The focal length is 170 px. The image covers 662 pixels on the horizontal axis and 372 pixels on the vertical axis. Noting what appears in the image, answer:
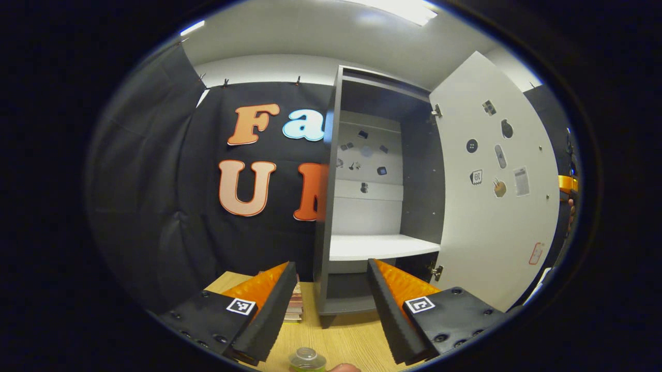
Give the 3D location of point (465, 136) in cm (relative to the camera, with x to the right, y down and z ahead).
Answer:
(37.4, -16.0, 32.1)

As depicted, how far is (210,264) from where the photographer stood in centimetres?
66.6

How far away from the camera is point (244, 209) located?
703 mm

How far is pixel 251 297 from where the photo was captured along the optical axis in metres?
0.08

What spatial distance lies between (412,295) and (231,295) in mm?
119

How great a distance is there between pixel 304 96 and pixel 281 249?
3.238 ft

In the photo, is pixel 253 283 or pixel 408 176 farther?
pixel 408 176

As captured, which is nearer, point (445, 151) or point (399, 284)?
point (399, 284)

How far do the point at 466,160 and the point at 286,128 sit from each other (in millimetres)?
796

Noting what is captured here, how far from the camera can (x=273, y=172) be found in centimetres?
73.6

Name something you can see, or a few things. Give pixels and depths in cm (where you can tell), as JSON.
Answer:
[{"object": "grey cabinet", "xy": [380, 206], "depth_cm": 64.7}, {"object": "bottle", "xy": [306, 358]}, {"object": "table", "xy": [351, 341]}]

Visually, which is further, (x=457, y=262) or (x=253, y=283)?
(x=457, y=262)

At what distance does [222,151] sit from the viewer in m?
0.72

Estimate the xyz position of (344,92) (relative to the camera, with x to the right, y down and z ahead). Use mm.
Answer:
(52, -398, 512)

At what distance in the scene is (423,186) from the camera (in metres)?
0.53

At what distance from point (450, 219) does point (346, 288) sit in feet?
1.34

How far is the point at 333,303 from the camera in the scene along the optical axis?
0.36 meters

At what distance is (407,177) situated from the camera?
637mm
